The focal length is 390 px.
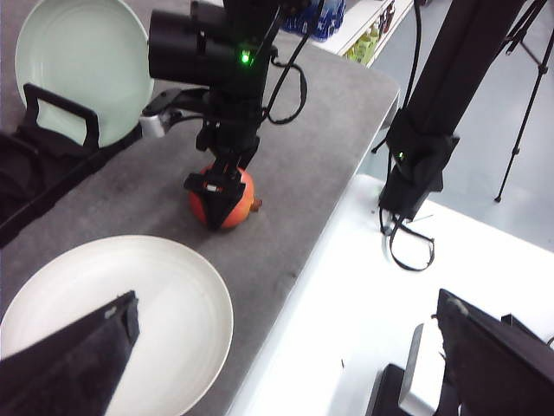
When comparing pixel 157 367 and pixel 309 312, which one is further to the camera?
pixel 309 312

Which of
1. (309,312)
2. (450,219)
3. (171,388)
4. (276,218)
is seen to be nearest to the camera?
(171,388)

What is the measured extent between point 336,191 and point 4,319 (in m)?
0.425

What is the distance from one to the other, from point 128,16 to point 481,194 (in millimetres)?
1946

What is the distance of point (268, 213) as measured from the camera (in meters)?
0.534

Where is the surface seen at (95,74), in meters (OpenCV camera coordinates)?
(-0.259, -0.178, 0.532)

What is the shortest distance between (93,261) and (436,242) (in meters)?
0.442

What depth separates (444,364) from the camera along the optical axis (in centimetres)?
11.1

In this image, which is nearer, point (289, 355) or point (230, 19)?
point (230, 19)

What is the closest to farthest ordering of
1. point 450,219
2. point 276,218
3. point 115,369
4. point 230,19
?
point 115,369, point 230,19, point 276,218, point 450,219

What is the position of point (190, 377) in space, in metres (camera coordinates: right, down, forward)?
(-0.090, 0.156, 0.362)

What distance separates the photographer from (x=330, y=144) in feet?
2.224

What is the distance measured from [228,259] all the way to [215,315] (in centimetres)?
8.2

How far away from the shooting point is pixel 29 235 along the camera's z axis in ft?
1.433

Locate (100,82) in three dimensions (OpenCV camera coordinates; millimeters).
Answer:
(-252, -167, 531)

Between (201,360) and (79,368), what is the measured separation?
310mm

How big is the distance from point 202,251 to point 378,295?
0.220 metres

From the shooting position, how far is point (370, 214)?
0.578 m

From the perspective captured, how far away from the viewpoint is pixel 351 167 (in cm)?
64.4

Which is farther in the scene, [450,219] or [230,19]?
[450,219]

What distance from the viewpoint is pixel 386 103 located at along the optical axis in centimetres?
82.4

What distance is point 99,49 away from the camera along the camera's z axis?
0.526 m

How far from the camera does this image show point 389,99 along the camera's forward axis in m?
0.840
